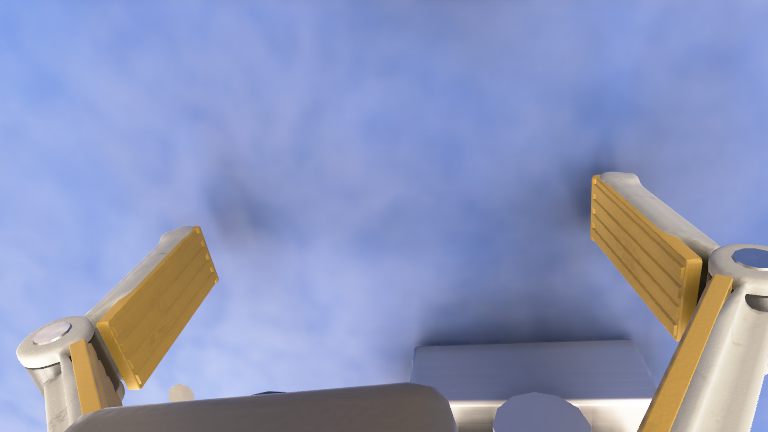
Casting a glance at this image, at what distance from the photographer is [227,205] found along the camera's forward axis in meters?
0.195

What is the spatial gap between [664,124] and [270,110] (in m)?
0.138

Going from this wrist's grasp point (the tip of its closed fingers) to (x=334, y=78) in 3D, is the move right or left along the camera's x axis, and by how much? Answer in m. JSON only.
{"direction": "left", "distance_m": 0.021}

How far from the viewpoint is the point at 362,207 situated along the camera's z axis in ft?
0.612

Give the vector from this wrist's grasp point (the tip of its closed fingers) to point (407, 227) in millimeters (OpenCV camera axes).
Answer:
(6, -1, 15)

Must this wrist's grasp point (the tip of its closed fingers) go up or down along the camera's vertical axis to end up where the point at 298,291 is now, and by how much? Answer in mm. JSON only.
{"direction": "down", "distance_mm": 27}

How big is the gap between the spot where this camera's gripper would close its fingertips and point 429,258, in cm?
2.7

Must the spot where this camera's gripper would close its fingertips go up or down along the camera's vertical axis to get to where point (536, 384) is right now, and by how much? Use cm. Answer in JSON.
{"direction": "down", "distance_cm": 5.7}

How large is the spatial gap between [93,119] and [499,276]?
17.4 centimetres

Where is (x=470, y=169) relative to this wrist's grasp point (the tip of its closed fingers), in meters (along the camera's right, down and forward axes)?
(0.029, -0.023, 0.002)

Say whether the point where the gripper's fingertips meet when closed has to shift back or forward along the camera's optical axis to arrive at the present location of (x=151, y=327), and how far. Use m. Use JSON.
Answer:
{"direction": "back", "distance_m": 0.031}

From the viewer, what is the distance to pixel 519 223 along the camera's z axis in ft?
0.591

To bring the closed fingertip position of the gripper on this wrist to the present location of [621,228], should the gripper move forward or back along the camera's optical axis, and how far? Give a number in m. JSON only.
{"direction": "back", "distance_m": 0.031}

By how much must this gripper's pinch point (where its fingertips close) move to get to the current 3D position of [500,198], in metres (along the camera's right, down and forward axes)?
(0.041, -0.012, 0.005)

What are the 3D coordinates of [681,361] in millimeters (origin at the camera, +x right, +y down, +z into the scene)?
(52, 25, 83)

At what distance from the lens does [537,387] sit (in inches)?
6.88

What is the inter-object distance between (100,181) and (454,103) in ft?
0.491

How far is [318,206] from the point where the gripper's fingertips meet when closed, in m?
0.035

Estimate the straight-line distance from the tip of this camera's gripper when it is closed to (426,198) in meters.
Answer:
0.020

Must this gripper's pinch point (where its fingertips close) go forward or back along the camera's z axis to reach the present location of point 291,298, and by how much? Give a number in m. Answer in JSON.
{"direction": "forward", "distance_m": 0.036}
